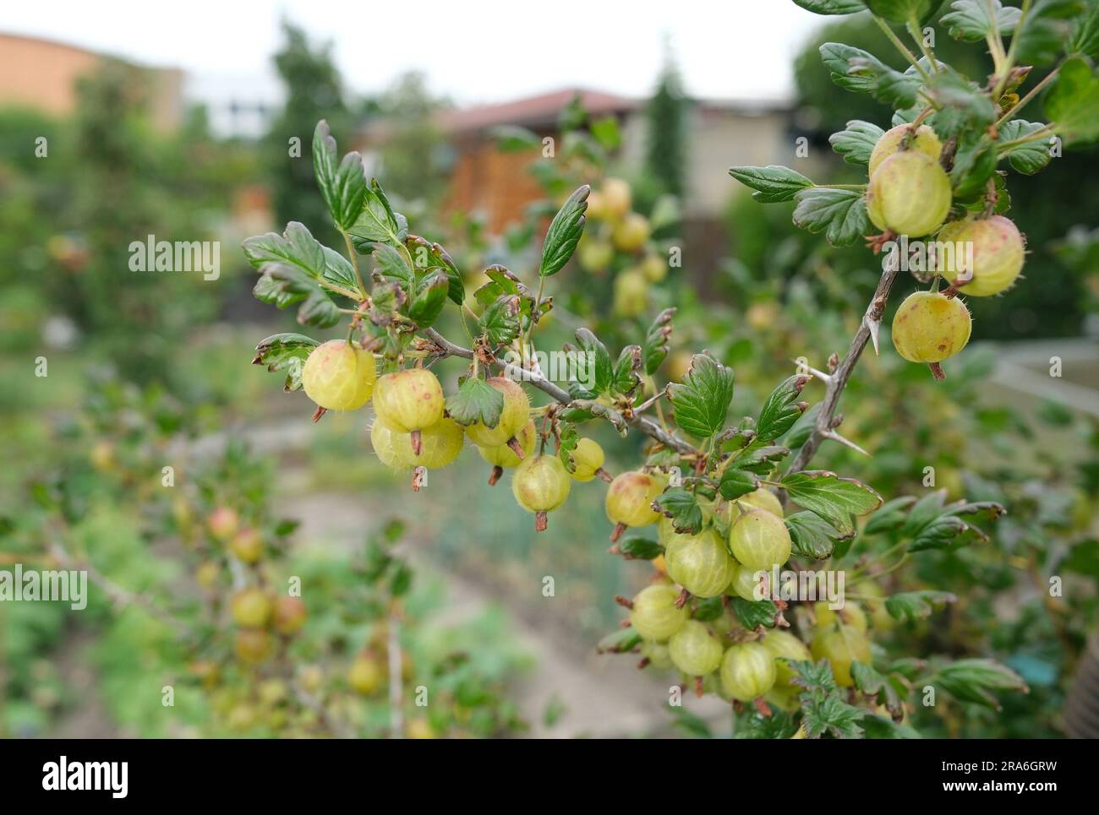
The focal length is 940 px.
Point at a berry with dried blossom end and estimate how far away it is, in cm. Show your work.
Pixel: (986, 254)
Edge pixels: (941, 259), (1025, 249)
Span in the image = √((1025 − 941)² + (259 − 249)²) = 85 px
Physical span ≈ 1.8 cm
Depth = focal length × physical span ÷ span in the image = 940 × 1.8 ÷ 85 = 19.9 cm
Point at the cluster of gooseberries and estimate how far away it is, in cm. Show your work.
Pixel: (927, 213)
Edge pixels: (905, 125), (963, 347)
Span in the image = √((963 − 905)² + (347 − 125)²) = 229 px
Physical span ≈ 5.0 cm
Depth = focal length × physical span ÷ span in the image = 940 × 5.0 ÷ 229 = 20.5 cm
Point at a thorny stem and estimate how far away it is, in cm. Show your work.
Pixel: (846, 372)
Edge pixels: (798, 470), (897, 263)
Span in the image = √((897 − 798)² + (470 − 263)²) = 229 px
Physical span ≈ 5.6 cm
Depth = focal length × physical span ÷ span in the image = 940 × 5.6 ÷ 229 = 23.0 cm
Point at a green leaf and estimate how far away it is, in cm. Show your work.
Pixel: (339, 178)
Edge pixels: (319, 121), (352, 223)
Span in the image = √((352 − 319)² + (223 − 121)²) = 107 px
Physical span ≈ 2.4 cm
Depth = focal length × physical span ÷ span in the image = 940 × 2.4 ÷ 107 = 21.1 cm
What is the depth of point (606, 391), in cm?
24.1
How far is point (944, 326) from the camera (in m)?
0.219
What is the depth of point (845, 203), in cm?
22.5
